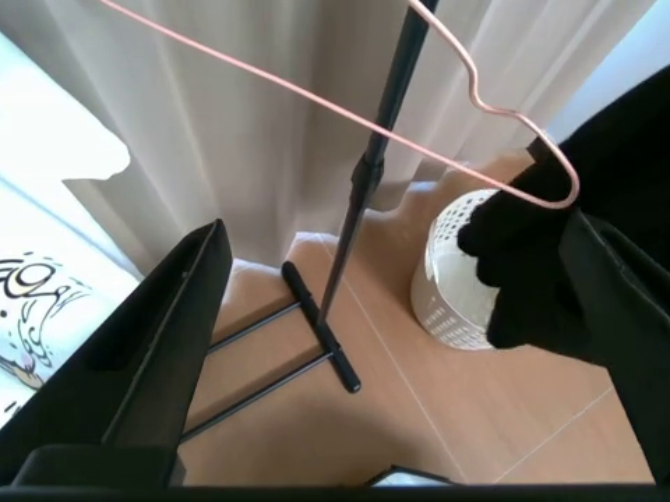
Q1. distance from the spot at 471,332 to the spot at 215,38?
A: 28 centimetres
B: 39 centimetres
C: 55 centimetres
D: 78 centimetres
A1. D

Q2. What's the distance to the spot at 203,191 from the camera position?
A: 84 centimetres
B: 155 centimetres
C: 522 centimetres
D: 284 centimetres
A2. A

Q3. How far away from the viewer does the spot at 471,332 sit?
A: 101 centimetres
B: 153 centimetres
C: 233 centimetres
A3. A

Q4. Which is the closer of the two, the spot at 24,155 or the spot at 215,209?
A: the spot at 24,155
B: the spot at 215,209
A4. A

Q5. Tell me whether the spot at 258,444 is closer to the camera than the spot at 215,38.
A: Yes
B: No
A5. B

